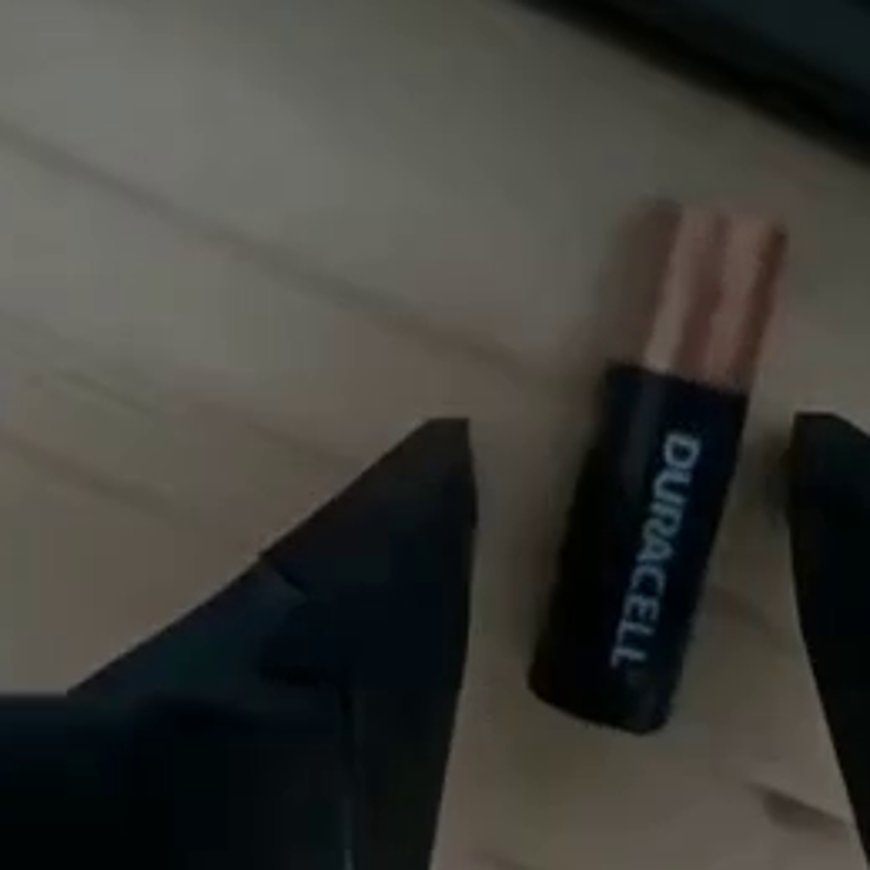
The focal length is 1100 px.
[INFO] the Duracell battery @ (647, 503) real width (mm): 14
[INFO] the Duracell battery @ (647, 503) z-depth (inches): 4
